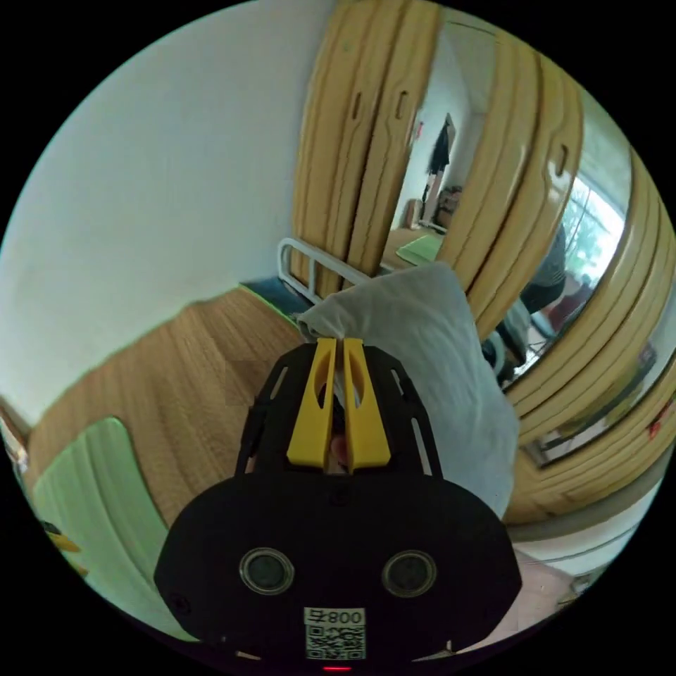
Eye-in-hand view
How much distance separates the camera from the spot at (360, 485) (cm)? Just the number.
4.7

